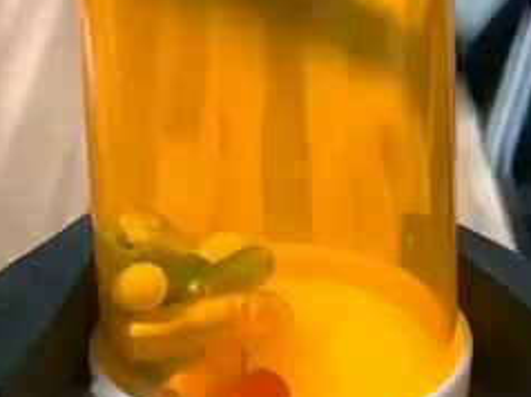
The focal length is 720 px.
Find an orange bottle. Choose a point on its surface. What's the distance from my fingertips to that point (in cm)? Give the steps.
Where the fingertips would meet: pixel (276, 247), depth ≈ 11.0 cm
Orange bottle: pixel (262, 74), depth ≈ 7.1 cm
Forward = object depth − fingertip depth = 7.1 − 11.0 = -3.9 cm
Right of the fingertips ≈ -0.5 cm
Down from the fingertips ≈ -2.4 cm
Distance = √(forward² + right² + down²) = √((-3.9)² + (-0.5)² + (-2.4)²) = 4.6 cm
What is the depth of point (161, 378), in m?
0.08
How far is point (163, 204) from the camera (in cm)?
7.6
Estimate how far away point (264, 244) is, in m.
0.07
